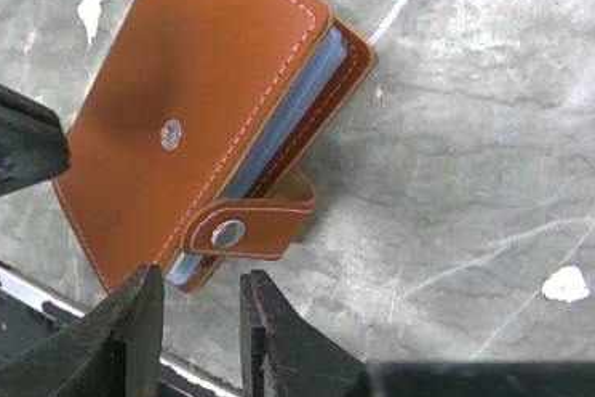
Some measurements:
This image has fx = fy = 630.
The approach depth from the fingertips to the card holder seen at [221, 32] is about 5.6 cm.
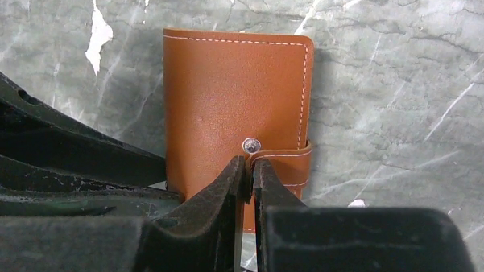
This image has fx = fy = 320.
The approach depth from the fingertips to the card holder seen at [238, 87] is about 2.4 cm.
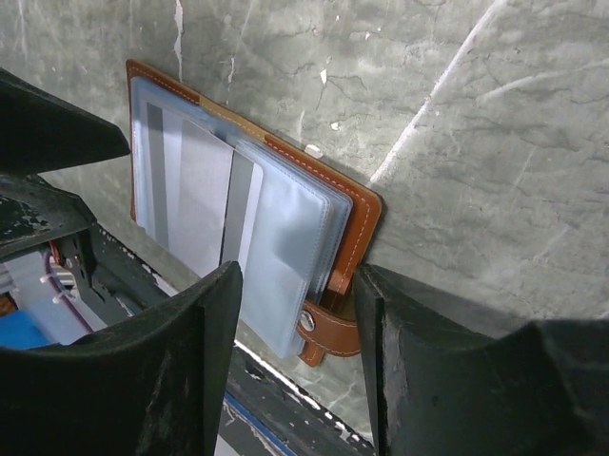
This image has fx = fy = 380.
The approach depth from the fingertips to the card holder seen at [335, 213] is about 0.9 cm.
